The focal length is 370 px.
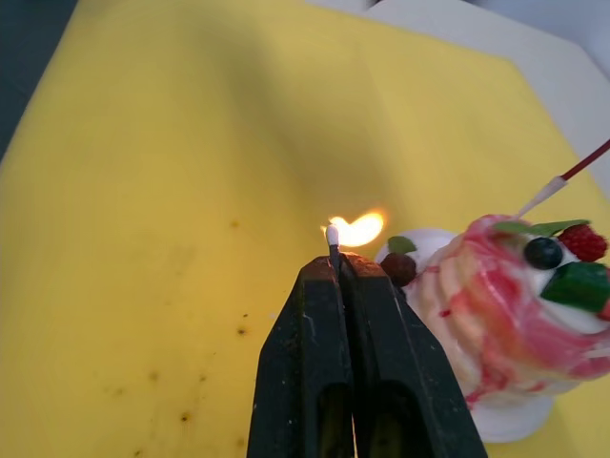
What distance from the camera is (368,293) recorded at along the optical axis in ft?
0.243

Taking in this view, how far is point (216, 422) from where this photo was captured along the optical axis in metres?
0.150

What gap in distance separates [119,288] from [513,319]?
6.51 inches

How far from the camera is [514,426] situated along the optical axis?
0.603ft

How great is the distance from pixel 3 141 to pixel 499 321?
9.98 inches

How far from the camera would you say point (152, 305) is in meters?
0.163

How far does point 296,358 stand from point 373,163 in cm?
22.9

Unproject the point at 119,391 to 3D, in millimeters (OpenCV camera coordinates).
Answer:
(-73, 64, 144)

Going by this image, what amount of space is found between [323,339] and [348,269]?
0.024 meters

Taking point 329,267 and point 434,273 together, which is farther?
point 434,273

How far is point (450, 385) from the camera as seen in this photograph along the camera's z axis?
6.1 centimetres

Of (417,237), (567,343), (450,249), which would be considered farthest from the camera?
(417,237)

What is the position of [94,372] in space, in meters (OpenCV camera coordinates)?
(-0.082, 0.057, 0.144)

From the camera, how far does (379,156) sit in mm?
284

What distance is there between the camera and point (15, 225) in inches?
6.36

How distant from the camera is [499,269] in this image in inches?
6.24

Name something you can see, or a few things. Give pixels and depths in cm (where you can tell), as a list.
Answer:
- match [333,239]: 11.0 cm
- small orange flame [355,230]

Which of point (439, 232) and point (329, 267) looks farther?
point (439, 232)
